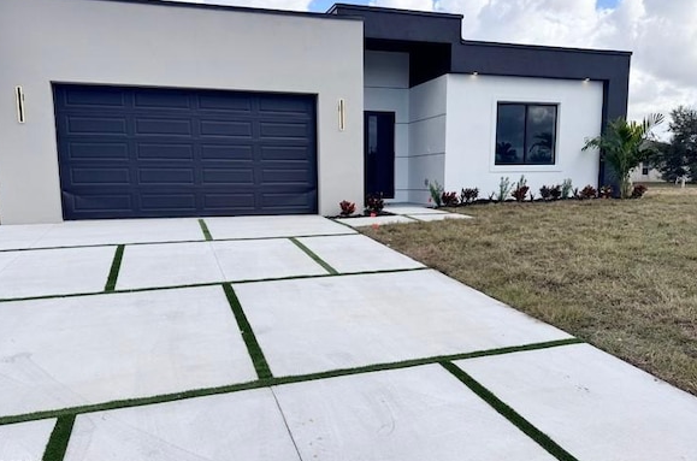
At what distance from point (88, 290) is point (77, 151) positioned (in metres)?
5.11

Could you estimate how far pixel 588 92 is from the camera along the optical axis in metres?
11.3

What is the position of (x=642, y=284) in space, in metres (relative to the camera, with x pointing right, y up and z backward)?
(2.62, -0.48, -4.16)

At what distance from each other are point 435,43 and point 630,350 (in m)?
8.71

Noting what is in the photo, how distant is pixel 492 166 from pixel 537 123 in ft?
5.25

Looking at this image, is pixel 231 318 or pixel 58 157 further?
pixel 58 157

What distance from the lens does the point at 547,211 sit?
918 cm

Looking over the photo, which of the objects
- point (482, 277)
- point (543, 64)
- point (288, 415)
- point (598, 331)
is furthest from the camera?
point (543, 64)

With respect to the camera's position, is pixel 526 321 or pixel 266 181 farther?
pixel 266 181

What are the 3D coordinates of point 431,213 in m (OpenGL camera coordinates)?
(1.66, 0.34, -9.29)

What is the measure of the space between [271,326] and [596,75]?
11.2 meters

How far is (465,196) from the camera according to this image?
34.5ft

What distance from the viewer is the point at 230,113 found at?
869cm

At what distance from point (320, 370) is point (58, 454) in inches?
49.0

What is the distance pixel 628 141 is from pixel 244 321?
10.8 meters

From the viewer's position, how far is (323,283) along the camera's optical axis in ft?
14.2

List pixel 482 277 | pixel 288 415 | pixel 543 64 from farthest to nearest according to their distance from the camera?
pixel 543 64 > pixel 482 277 > pixel 288 415

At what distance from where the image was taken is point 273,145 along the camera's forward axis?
29.3ft

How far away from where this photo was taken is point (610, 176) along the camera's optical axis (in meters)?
11.7

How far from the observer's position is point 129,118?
8.24 metres

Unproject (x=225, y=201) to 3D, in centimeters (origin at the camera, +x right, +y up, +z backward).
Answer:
(-233, 55, -885)

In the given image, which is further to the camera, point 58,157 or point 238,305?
point 58,157

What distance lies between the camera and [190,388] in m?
2.38
